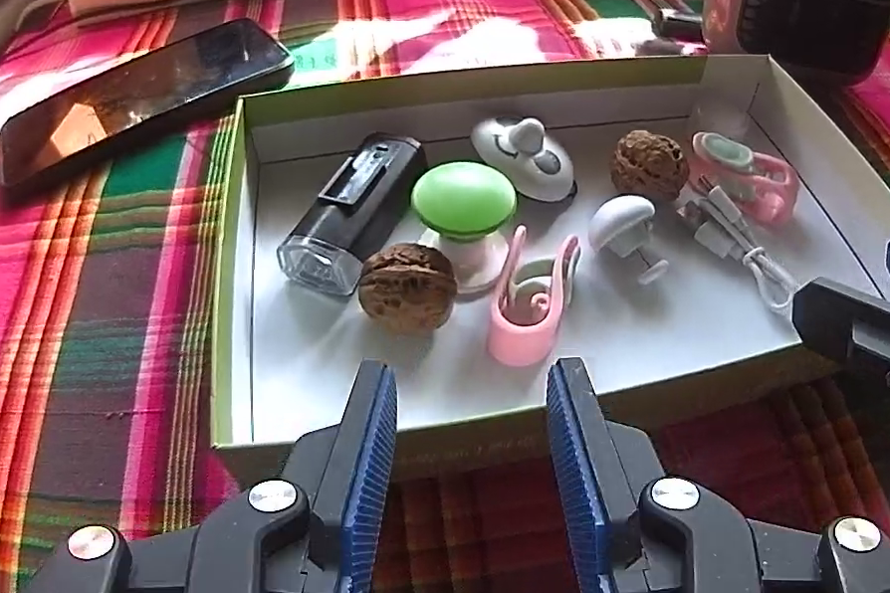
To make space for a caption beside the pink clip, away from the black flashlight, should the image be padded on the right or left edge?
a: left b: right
b
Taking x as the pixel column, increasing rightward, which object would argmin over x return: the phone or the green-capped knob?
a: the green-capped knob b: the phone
b
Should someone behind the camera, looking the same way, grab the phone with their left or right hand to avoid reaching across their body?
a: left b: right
a
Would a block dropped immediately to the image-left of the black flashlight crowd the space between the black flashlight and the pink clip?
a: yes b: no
b
